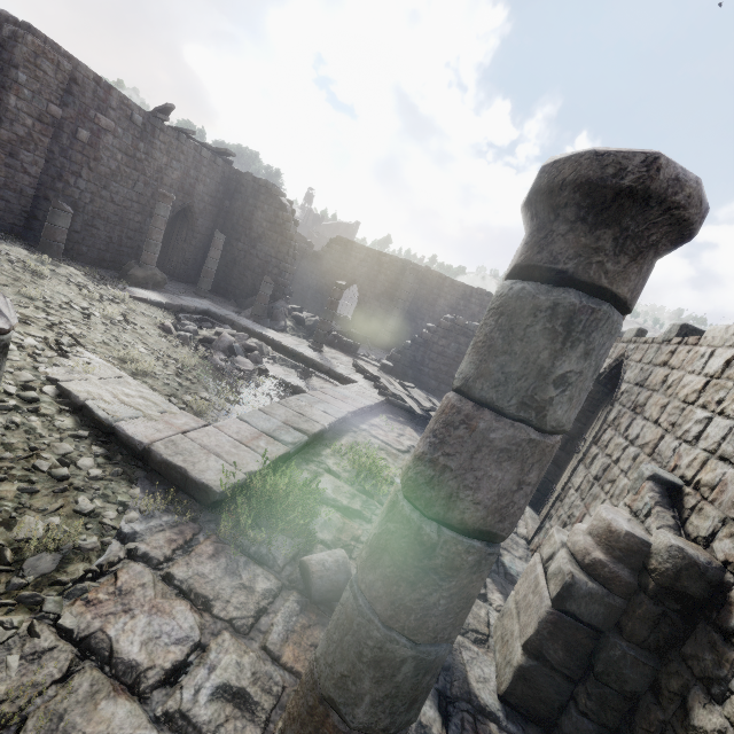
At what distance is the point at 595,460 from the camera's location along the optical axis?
6.35 meters

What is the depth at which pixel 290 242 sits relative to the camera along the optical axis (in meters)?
20.1

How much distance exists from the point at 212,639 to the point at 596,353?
3.80 m

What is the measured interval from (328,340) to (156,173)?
11075 millimetres

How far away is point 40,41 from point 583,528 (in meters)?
18.8

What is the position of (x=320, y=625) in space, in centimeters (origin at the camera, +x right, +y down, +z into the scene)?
(-48, 268, 380)

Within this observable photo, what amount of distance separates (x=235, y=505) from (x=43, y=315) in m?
5.74

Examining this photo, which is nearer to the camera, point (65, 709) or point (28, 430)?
point (65, 709)

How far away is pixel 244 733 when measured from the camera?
8.89 feet

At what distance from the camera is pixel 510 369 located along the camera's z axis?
4.51 ft

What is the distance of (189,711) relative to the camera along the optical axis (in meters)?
2.70

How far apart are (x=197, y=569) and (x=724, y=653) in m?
4.58

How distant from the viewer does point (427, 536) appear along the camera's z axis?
4.81 ft

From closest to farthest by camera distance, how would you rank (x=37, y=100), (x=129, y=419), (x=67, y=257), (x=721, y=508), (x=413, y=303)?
(x=721, y=508) → (x=129, y=419) → (x=37, y=100) → (x=67, y=257) → (x=413, y=303)

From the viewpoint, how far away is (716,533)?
3.33 metres

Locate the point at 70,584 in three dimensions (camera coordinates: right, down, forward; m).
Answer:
(-2.56, 1.88, 3.17)

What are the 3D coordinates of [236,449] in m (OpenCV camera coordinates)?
(-2.01, 1.26, 5.66)

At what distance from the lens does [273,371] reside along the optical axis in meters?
12.2

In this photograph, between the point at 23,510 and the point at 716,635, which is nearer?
the point at 716,635

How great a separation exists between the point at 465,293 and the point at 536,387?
26.8 m

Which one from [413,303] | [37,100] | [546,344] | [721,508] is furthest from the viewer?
[413,303]

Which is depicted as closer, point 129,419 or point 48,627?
point 48,627

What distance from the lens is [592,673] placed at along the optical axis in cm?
348
